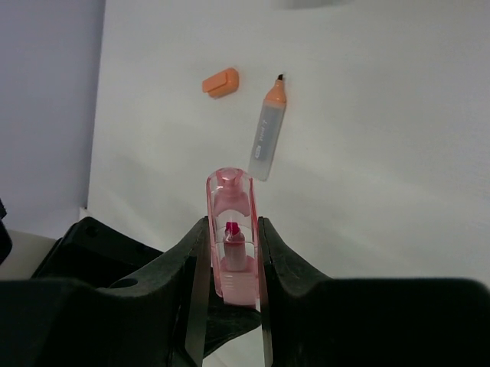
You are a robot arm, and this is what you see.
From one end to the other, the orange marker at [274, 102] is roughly 0.105 m.
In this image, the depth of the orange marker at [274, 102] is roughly 0.285 m.
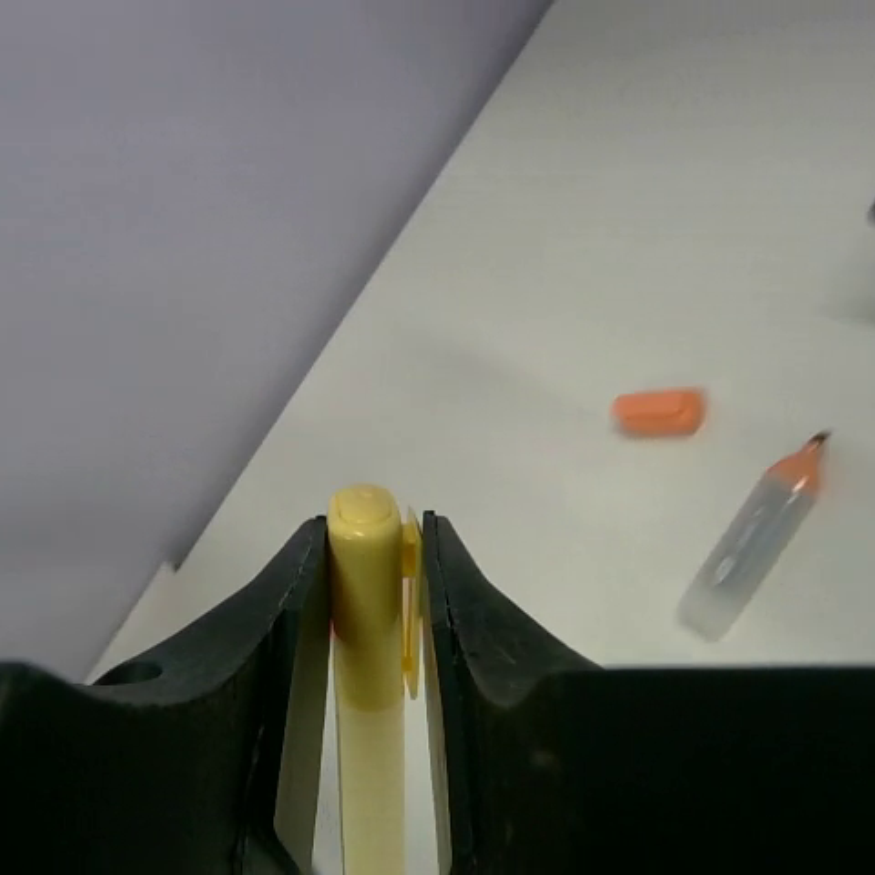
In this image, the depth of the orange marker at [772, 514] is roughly 0.312 m.
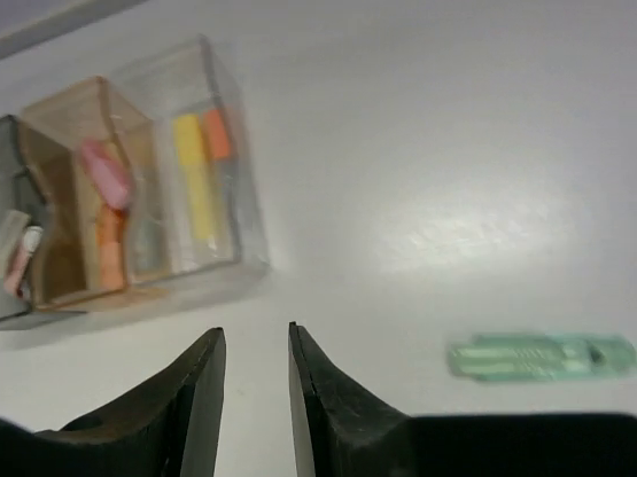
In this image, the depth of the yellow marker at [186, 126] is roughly 0.348 m.
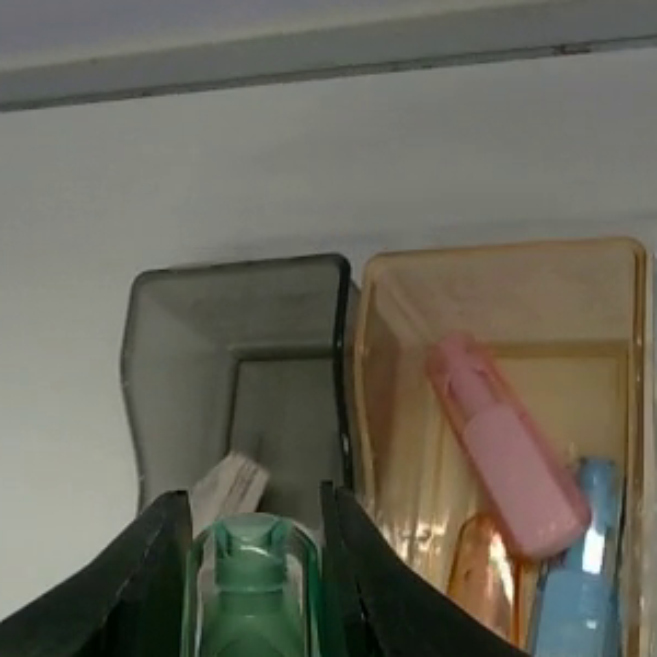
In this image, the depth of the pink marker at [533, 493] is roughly 0.264 m.
